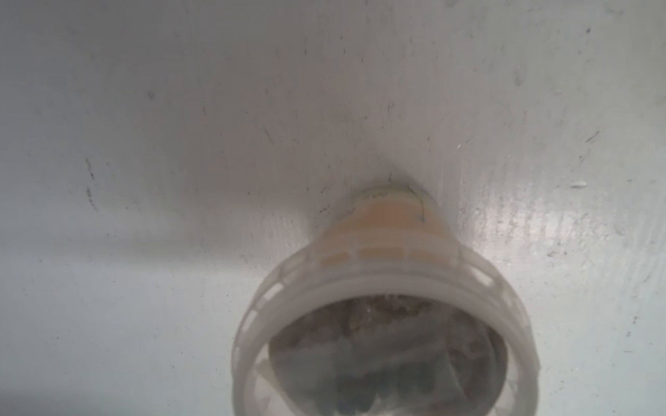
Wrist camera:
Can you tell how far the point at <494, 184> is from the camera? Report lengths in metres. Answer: 0.116 m.
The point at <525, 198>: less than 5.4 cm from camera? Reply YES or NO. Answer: NO.
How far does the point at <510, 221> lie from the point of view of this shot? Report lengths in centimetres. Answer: 12.0 cm.
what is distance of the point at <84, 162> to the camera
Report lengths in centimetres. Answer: 13.1 cm.
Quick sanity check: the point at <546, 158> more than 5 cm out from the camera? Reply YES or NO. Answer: YES.
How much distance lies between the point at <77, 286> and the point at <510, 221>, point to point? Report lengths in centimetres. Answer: 17.1 cm.
